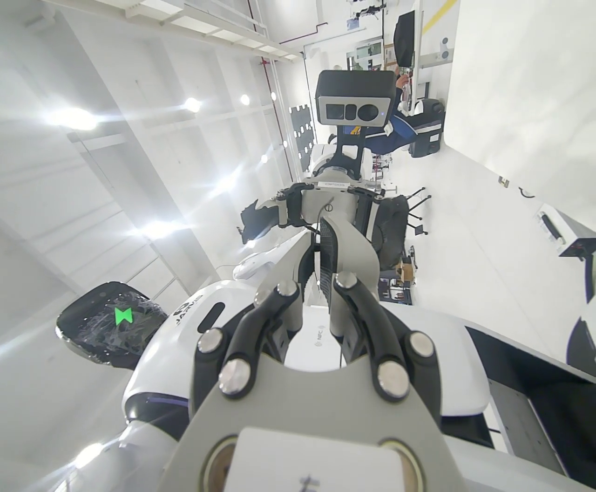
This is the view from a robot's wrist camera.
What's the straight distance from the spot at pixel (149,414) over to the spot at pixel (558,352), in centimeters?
166.4
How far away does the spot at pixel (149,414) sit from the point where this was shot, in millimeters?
342
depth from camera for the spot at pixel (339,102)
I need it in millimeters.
179
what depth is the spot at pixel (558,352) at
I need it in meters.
1.029
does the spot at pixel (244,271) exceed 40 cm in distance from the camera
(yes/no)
Yes.
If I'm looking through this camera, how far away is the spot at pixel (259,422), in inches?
2.0
